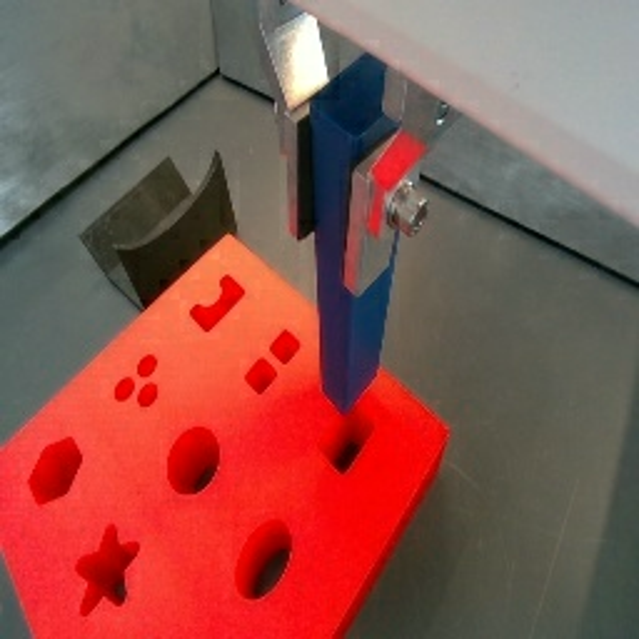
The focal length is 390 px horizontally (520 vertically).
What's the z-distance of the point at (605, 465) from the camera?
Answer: 11.0 inches
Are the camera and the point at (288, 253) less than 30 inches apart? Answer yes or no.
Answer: yes
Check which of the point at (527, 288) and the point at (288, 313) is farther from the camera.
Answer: the point at (527, 288)
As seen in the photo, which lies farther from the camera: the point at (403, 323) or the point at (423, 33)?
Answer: the point at (403, 323)
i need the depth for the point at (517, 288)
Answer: 14.2 inches
